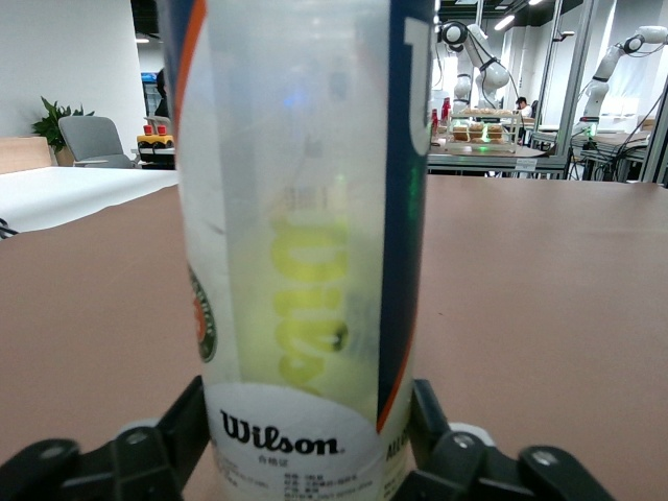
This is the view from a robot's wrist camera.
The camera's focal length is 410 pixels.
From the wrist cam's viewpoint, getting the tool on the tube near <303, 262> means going up.
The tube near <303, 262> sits 9.3 cm from the camera.
